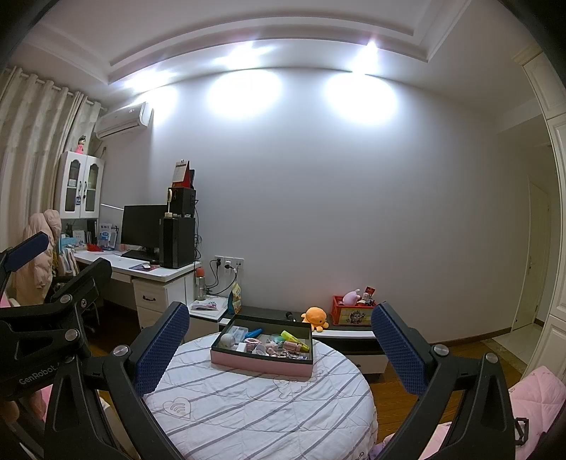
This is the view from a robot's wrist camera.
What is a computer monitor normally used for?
Displaying images and text from a computer.

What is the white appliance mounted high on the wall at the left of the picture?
It is a wall-mounted air conditioner.

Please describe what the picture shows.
The picture shows a bright room with a bed bearing an open box of assorted items, a desk with a computer beside it, soft toys near the wall, and dark gripper parts in the foreground.

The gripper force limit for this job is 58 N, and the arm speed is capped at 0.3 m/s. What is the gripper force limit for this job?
The gripper force limit is 58 N.

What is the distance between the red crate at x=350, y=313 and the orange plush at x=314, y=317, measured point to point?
Measured point to point, the red crate at x=350, y=313 and the orange plush at x=314, y=317 are 0.28 m apart.

